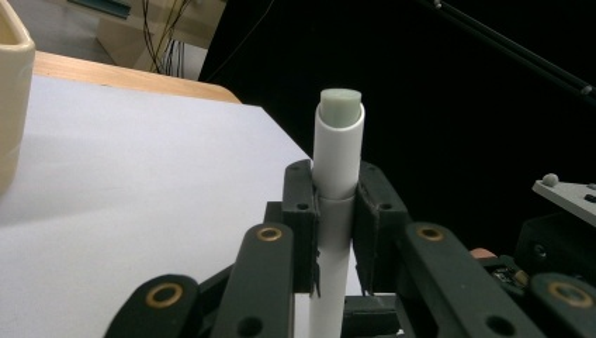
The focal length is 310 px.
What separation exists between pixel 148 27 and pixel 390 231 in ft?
5.413

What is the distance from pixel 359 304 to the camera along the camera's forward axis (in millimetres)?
133

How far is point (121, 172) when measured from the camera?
0.891 feet

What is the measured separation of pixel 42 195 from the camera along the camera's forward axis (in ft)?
0.709

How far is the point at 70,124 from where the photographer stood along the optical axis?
28.4 cm

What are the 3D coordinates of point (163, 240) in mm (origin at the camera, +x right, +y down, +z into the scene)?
(-107, 56, 242)

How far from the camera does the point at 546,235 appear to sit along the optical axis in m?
0.148

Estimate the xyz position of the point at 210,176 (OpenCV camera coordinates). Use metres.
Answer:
(-0.097, 0.008, 0.337)

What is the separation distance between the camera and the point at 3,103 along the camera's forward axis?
0.518 ft

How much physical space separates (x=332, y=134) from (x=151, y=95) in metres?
0.387

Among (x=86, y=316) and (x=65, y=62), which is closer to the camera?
(x=86, y=316)

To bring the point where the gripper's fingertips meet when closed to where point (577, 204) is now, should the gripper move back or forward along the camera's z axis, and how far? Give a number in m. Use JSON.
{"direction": "forward", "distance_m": 0.028}

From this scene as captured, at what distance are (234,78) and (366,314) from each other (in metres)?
1.448

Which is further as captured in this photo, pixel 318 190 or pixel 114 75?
pixel 114 75

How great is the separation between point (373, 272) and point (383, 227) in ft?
0.044

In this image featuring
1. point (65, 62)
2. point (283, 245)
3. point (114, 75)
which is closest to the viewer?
point (283, 245)

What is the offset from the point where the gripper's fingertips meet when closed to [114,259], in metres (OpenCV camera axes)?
(-0.136, 0.055, 0.095)

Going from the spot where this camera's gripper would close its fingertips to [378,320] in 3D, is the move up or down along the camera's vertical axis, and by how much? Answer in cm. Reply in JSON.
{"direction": "down", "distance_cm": 5.8}

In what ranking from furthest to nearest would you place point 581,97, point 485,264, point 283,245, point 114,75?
1. point 581,97
2. point 114,75
3. point 485,264
4. point 283,245

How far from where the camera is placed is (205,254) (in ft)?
0.832

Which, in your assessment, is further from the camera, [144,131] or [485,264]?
[144,131]

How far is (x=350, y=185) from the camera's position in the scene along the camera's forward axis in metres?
0.092

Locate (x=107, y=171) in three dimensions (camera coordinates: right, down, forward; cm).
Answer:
(-16.7, 0.2, 26.5)

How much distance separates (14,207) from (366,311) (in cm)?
23.0

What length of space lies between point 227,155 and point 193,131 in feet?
0.175

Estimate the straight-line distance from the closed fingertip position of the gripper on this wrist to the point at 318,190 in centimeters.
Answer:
1.9

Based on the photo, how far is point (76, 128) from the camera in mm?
284
